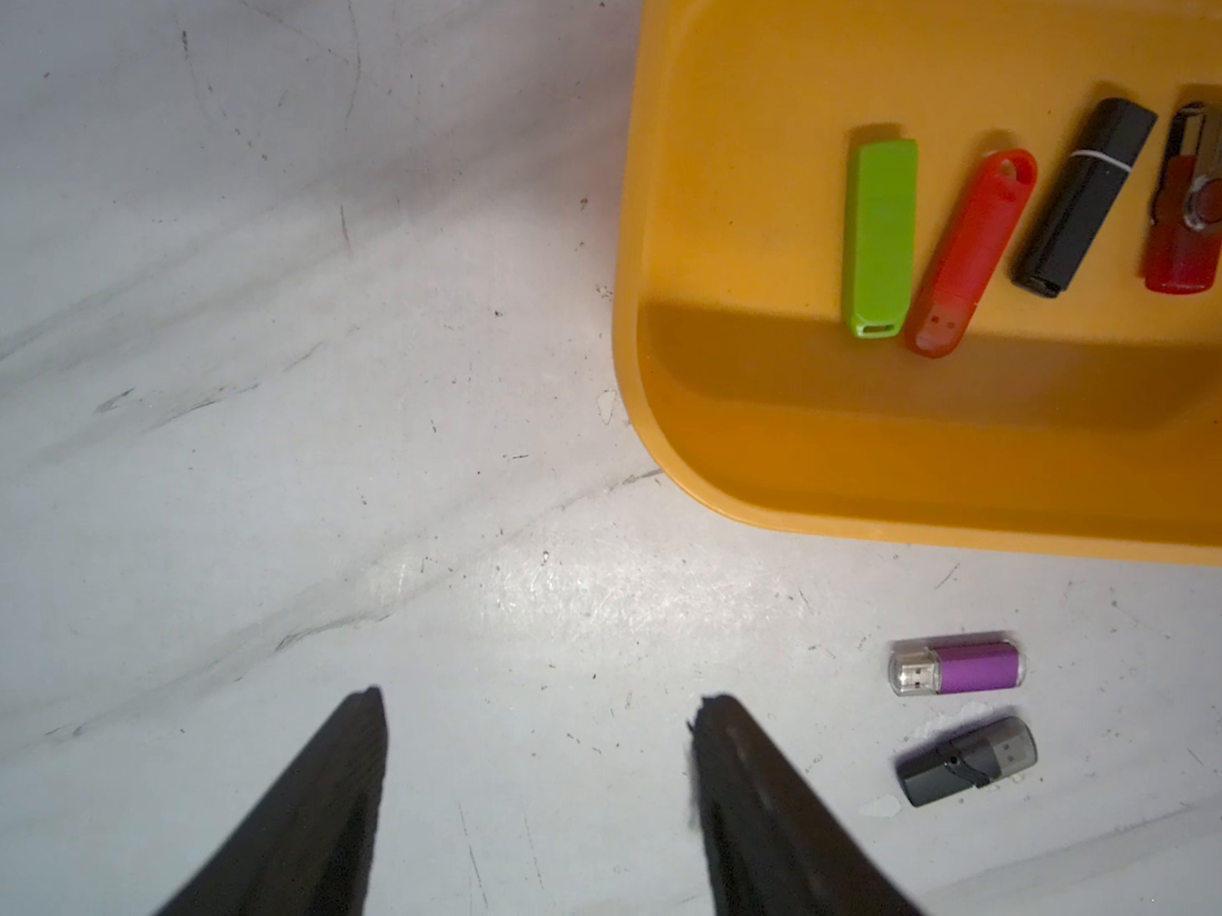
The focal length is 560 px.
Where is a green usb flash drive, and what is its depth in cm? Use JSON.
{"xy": [881, 204], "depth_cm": 18.1}
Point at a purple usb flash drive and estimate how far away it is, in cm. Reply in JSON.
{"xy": [965, 667], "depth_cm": 22.1}
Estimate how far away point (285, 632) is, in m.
0.228
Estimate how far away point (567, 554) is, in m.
0.220
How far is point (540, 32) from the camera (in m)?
0.181
